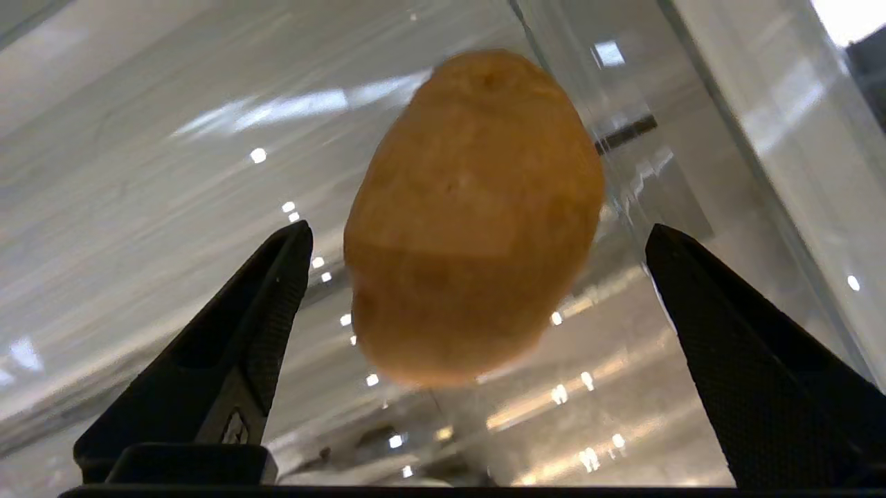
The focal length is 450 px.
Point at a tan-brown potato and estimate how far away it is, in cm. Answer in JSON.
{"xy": [472, 222], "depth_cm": 9.5}
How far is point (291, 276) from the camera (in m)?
0.104
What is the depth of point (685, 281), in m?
0.103
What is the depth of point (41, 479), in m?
0.227
